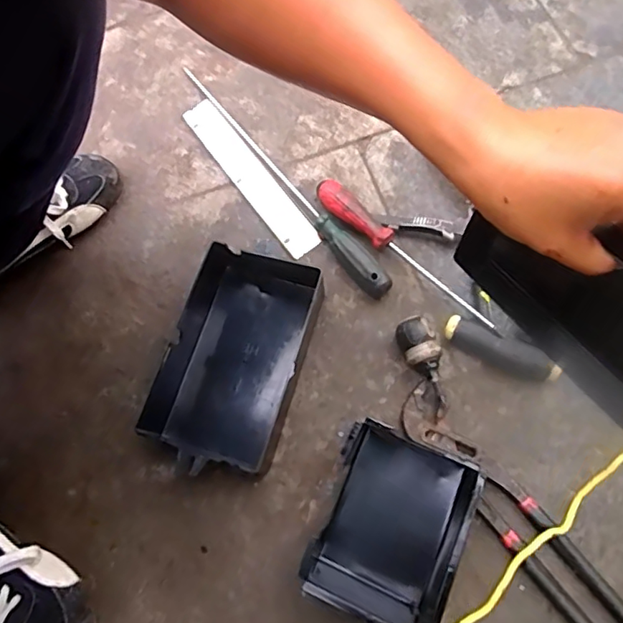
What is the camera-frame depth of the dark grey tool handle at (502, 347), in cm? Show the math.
Edge pixels: (444, 328), (559, 375)
Physical size across the view: about 12.7 cm
Apparent size = sqrt((559 - 444)^2 + (375 - 328)^2) = 124 px
Focal length: about 540 px
Distance = focal length * physical size / apparent size = 540 * 12.7 / 124 = 55.3 cm
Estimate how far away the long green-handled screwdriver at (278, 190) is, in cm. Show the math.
Edge pixels: (187, 110), (377, 299)
Physical size across the view: about 31.7 cm
Apparent size = sqrt((377 - 187)^2 + (299 - 110)^2) = 268 px
Distance = focal length * physical size / apparent size = 540 * 31.7 / 268 = 63.9 cm
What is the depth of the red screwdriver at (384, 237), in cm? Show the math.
Edge pixels: (317, 197), (496, 326)
Physical size across the view: about 24.1 cm
Apparent size = sqrt((496 - 317)^2 + (326 - 197)^2) = 221 px
Distance = focal length * physical size / apparent size = 540 * 24.1 / 221 = 58.9 cm
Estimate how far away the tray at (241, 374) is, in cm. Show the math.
Edge pixels: (262, 254), (193, 475)
Physical size across the view: about 23.5 cm
Apparent size = sqrt((262 - 193)^2 + (475 - 254)^2) = 232 px
Distance = focal length * physical size / apparent size = 540 * 23.5 / 232 = 54.7 cm
